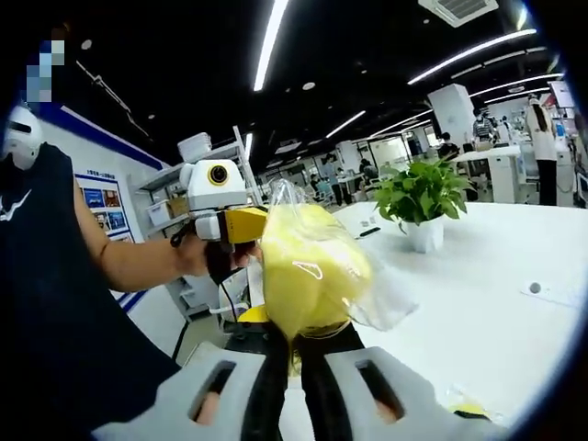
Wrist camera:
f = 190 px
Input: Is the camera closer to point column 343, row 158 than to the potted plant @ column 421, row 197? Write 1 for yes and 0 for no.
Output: 0
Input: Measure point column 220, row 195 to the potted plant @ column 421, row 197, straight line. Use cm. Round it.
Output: about 51 cm
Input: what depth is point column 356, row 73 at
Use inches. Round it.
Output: about 106 in
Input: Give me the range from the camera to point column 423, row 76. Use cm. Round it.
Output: about 254 cm
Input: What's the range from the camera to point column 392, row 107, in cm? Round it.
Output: about 457 cm
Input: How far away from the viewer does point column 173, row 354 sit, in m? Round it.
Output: about 1.36 m
